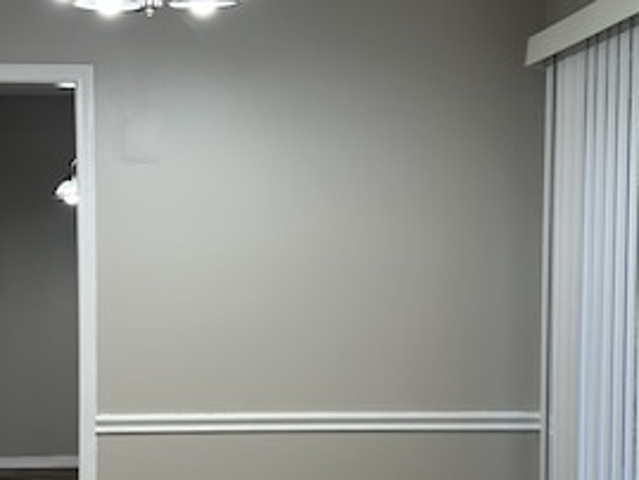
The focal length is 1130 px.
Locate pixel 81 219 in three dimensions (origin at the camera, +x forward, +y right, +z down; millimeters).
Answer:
(3804, -807, -69)

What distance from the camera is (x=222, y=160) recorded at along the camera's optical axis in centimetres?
387

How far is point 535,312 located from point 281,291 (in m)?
0.88

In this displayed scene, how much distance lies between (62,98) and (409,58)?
408 cm

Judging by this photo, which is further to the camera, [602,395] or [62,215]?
[62,215]

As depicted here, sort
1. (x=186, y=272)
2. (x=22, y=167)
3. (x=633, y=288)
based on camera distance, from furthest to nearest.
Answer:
(x=22, y=167) → (x=186, y=272) → (x=633, y=288)

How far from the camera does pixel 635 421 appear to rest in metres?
3.07

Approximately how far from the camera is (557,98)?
3701mm

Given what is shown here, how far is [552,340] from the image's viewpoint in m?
3.76

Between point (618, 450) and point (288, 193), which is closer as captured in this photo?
point (618, 450)

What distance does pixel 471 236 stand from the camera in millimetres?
3961

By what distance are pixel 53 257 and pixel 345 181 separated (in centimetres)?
401

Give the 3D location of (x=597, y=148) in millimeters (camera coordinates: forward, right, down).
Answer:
(3359, 793, -260)

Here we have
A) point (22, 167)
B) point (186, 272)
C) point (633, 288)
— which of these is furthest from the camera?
point (22, 167)

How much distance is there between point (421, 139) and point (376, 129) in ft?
0.52

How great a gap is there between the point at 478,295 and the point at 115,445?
1.35 metres

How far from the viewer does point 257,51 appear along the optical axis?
3.88 m

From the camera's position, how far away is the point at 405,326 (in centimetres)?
394

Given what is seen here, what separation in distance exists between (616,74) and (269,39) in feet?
3.95

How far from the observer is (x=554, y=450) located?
3675 mm

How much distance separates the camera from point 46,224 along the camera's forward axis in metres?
7.44

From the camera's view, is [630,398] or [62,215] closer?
[630,398]

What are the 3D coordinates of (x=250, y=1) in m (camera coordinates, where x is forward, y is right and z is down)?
(3.89, -0.24, -0.81)
